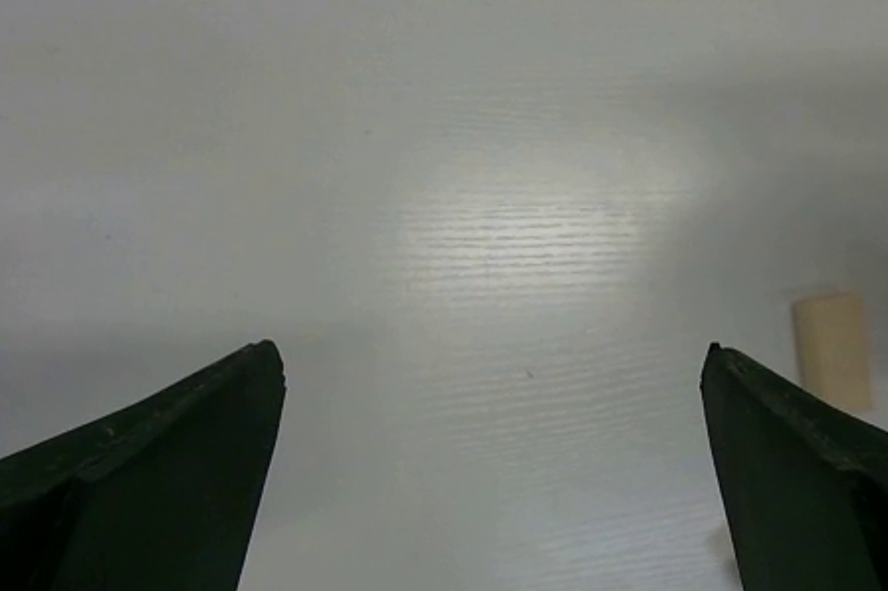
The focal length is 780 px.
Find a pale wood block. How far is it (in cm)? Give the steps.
Location: (831, 340)
Edge pixels: (800, 358), (867, 351)
Span in pixels = √((867 − 800)² + (358 − 351)²) = 67 px
Actual span ≈ 3.4 cm
Depth = focal length × actual span ÷ span in pixels = 780 × 3.4 ÷ 67 = 39.6 cm
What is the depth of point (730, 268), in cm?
37.9
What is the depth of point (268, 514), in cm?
31.5
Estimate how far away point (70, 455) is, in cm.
9.0
